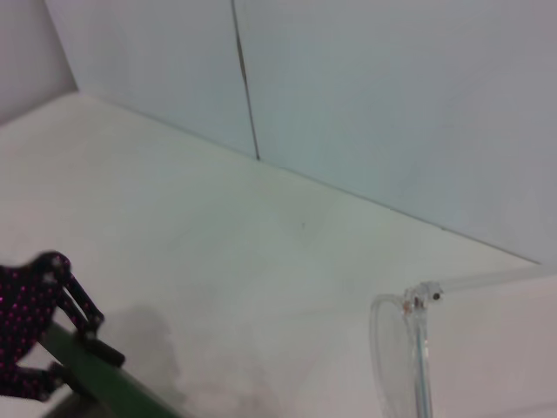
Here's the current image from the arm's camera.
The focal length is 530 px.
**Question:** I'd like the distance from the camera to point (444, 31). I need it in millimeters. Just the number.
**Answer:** 421

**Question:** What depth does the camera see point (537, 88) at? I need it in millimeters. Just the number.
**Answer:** 402

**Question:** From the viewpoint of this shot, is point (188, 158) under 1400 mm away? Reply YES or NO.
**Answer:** YES

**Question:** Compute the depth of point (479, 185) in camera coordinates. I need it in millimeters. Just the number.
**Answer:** 489

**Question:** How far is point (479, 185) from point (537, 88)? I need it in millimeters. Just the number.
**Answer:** 112

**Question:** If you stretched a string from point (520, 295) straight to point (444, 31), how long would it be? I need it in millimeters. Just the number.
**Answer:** 242

